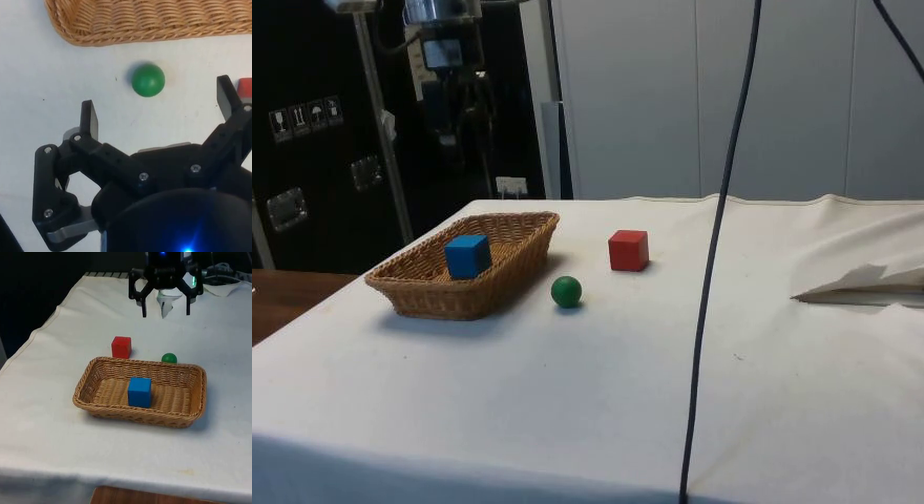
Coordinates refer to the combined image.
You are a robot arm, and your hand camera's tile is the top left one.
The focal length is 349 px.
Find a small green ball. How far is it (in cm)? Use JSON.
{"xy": [147, 78], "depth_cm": 44.4}
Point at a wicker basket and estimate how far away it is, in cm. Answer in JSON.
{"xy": [101, 29], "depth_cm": 38.0}
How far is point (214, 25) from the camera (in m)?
0.368
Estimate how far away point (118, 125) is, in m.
0.549
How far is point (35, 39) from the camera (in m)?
0.451
